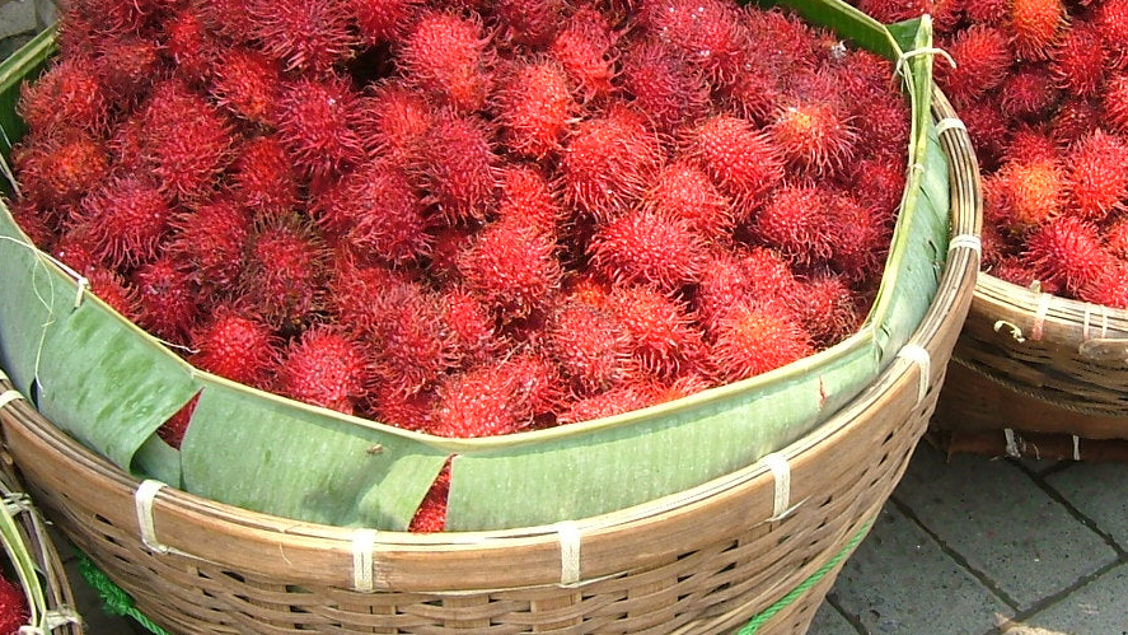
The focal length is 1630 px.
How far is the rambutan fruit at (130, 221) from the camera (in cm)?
168.1
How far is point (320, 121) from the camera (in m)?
1.69
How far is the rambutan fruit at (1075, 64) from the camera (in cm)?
220.5
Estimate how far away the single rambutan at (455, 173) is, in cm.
166.0
